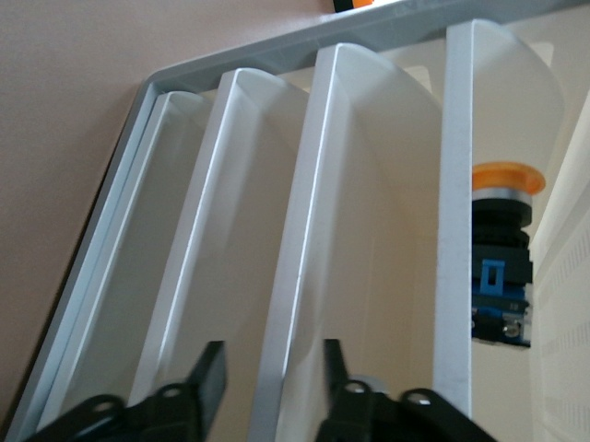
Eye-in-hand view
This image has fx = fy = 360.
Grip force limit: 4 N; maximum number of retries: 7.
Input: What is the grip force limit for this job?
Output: 4 N
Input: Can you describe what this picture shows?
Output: A white tray with long compartments sits on a brownish surface, with a dark push-button component with an orange cap in one compartment and two black gripper fingers in front.
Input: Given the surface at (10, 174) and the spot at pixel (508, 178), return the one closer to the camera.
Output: the spot at pixel (508, 178)
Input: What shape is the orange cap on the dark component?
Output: It is round and flattened, like a mushroom head.
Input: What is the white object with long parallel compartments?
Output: A divided storage tray
